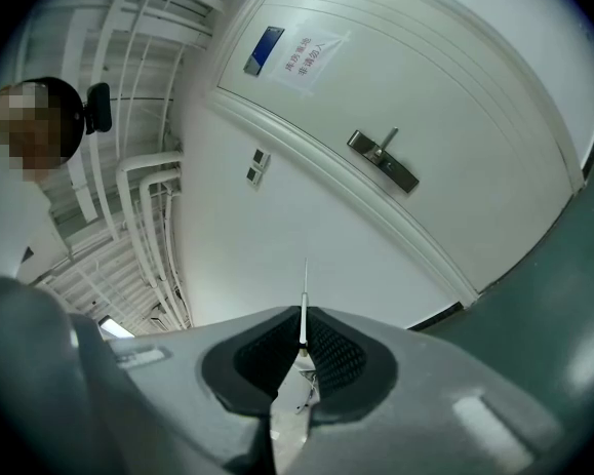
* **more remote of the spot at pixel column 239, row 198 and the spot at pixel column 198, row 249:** the spot at pixel column 198, row 249
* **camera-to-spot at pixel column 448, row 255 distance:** 558 millimeters
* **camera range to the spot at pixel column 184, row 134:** 894 millimeters
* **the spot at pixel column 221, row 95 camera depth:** 645 millimeters
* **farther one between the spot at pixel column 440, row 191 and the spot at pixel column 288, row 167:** the spot at pixel column 288, row 167
